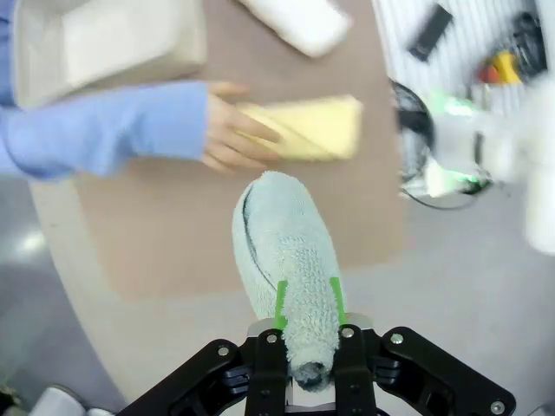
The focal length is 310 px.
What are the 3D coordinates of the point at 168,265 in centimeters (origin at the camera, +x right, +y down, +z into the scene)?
(-20.5, 10.2, 56.9)

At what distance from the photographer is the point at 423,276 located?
1572 mm

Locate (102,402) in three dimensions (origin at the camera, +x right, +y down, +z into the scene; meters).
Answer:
(-1.428, 1.567, 1.964)

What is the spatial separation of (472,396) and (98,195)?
612 millimetres

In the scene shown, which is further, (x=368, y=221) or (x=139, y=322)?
(x=139, y=322)

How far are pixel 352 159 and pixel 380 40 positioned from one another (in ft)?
0.686

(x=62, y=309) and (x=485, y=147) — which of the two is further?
(x=62, y=309)

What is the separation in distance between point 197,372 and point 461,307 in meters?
2.009

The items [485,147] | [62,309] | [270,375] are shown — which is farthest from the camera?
[62,309]

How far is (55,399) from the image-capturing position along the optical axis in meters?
1.800

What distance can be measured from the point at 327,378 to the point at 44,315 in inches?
95.90

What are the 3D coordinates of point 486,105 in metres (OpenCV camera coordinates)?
(0.446, -0.227, 0.538)

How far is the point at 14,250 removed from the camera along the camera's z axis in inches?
62.42

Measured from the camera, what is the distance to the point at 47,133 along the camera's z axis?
0.299 m

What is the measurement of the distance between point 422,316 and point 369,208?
1.455 m

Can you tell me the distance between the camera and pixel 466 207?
145.8 centimetres

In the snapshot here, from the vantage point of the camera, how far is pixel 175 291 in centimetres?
58.5

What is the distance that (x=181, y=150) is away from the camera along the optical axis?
35.2cm

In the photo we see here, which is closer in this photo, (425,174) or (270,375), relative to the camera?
(270,375)

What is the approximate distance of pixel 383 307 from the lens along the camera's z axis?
162.2cm

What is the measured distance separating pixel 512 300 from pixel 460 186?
5.518ft

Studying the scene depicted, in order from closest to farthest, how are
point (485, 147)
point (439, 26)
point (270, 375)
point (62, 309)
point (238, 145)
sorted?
point (270, 375) → point (238, 145) → point (485, 147) → point (439, 26) → point (62, 309)

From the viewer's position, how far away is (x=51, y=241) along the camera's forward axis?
60.32 inches
